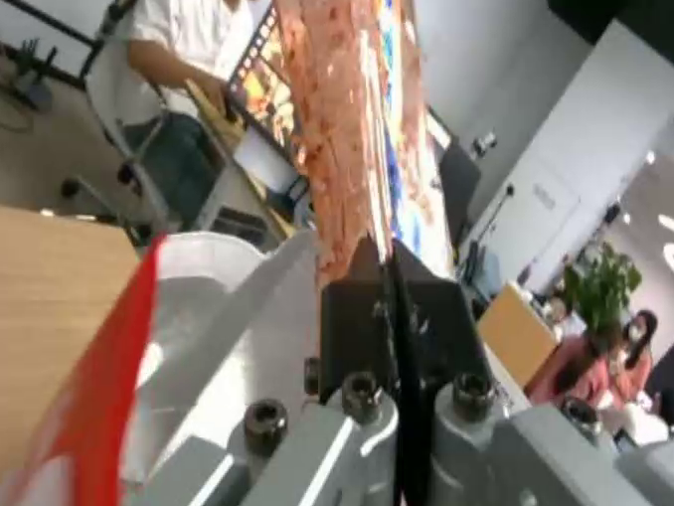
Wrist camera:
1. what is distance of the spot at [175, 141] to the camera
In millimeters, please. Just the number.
1702
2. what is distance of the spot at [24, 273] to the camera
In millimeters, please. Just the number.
589
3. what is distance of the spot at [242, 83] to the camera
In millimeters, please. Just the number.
1313
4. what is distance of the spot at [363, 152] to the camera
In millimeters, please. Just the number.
136
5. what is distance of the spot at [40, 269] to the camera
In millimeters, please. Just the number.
609
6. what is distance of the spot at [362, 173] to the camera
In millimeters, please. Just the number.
136
